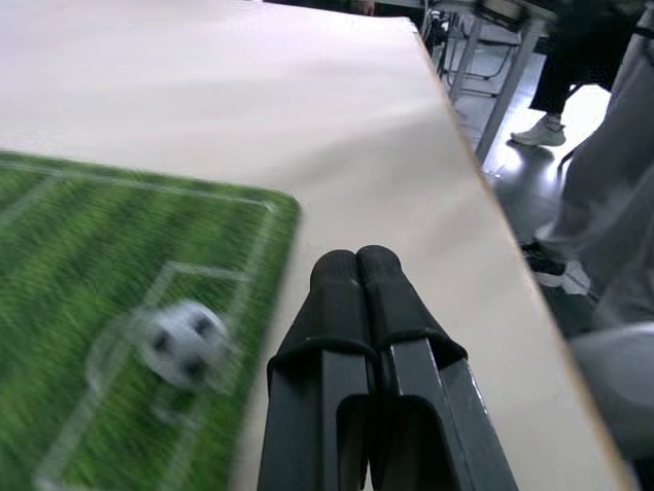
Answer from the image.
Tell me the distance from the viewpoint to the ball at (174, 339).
4.8 inches.
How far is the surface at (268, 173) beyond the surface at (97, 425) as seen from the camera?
4.3 inches.
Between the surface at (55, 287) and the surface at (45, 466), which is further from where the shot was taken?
The surface at (55, 287).
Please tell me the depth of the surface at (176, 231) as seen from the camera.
6.6 inches.
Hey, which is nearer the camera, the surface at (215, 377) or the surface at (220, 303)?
The surface at (215, 377).
